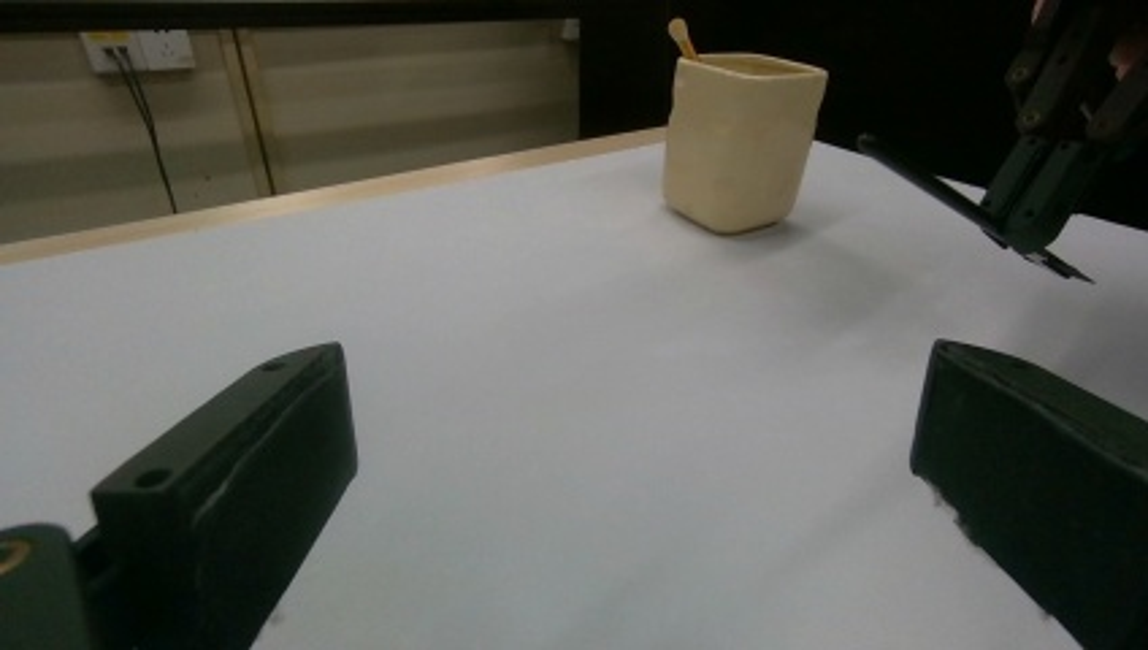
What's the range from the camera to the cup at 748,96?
Somewhere near 14.5in.
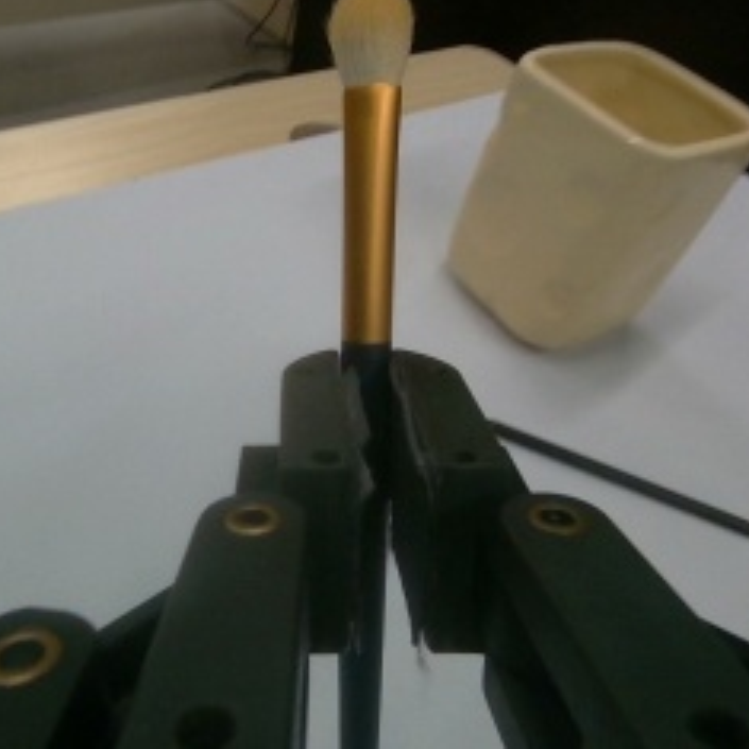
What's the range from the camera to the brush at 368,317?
Somewhere near 3.4in.
